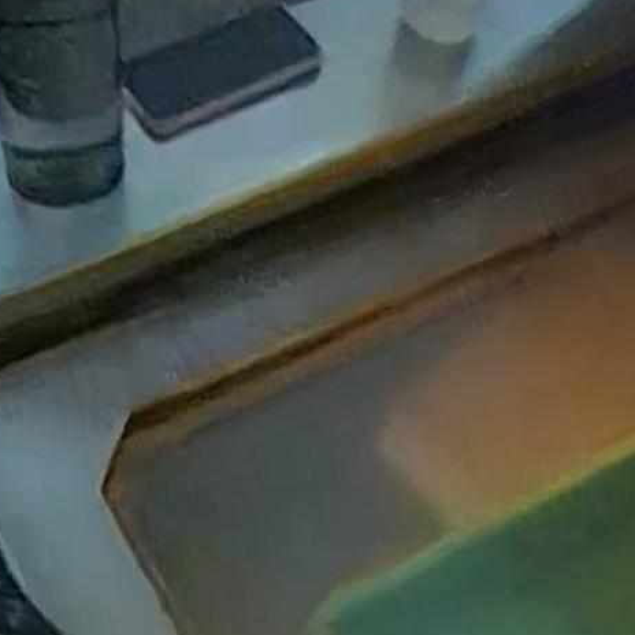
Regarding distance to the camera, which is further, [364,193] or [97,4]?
[364,193]

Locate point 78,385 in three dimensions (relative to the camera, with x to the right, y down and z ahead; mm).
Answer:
(-175, 50, 786)

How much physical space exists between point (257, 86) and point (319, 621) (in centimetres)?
40.9

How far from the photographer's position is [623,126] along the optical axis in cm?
97.0

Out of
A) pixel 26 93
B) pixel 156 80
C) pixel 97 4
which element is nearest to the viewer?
pixel 97 4

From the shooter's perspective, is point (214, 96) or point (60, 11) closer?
point (60, 11)

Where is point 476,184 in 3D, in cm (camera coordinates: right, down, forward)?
(13.4, -11.2, 92.2)

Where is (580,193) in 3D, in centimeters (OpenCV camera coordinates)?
(23.0, -10.8, 96.3)

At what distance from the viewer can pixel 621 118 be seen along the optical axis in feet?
3.177

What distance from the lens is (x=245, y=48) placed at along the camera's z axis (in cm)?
83.5

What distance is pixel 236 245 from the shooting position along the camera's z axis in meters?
0.832

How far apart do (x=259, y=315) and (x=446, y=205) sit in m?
0.191

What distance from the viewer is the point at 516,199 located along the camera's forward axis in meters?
0.941

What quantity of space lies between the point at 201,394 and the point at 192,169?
19.5 centimetres

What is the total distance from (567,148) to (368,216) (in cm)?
19.8

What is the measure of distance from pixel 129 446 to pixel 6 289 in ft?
0.482

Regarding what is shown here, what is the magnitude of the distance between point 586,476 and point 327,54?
400 millimetres

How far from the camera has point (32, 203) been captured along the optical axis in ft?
2.587

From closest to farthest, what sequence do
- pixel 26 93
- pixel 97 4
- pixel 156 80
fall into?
pixel 97 4 → pixel 26 93 → pixel 156 80

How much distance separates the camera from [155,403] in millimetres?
805

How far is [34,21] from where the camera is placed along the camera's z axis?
2.299ft

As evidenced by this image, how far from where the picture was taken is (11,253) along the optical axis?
786mm
